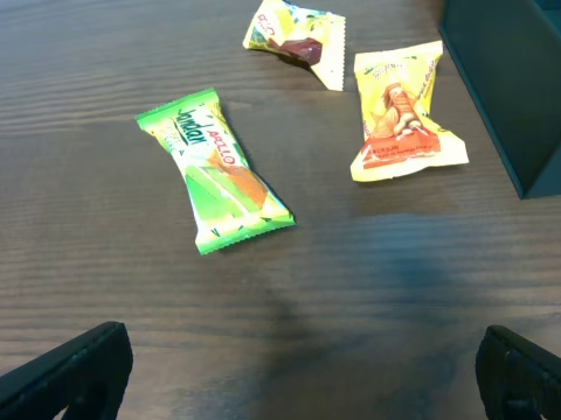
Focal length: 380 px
Need depth of the point at (531,161) from the camera. Measure in cm. No need to be exact. Use a full sentence. From the viewpoint of this photo, the point at (531,161) is 20 cm away.
Quick one: depth of the point at (102,343)? Measure in cm. No need to be exact. Use a full sentence. Relative to the camera, the point at (102,343) sits at a depth of 9 cm.
Depth reading at the point at (317,310)? Measure in cm. No need to be exact. Use a full sentence. The z-distance from the camera to the point at (317,310) is 20 cm.
